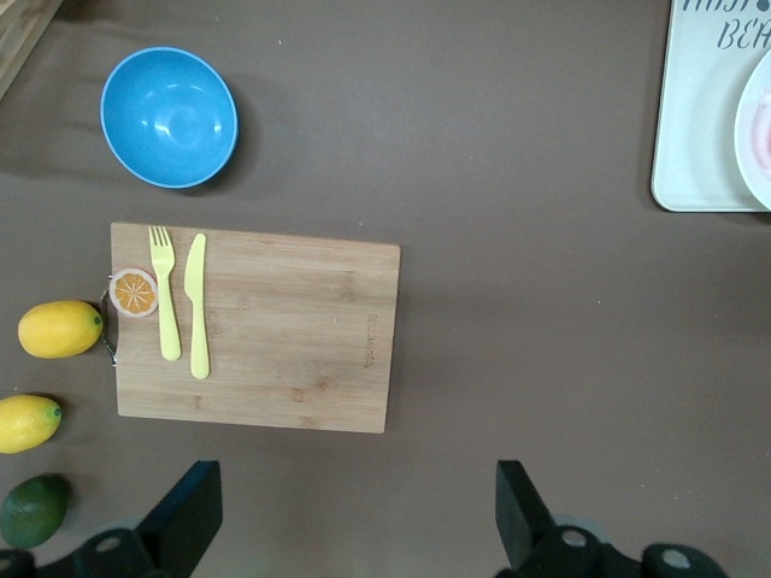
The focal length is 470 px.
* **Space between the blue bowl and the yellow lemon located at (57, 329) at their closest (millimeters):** 160
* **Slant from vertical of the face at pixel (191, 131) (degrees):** 89
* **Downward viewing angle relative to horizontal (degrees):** 79
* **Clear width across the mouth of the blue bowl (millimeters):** 123
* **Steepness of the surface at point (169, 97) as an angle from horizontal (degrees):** 23
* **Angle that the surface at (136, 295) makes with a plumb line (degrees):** 89
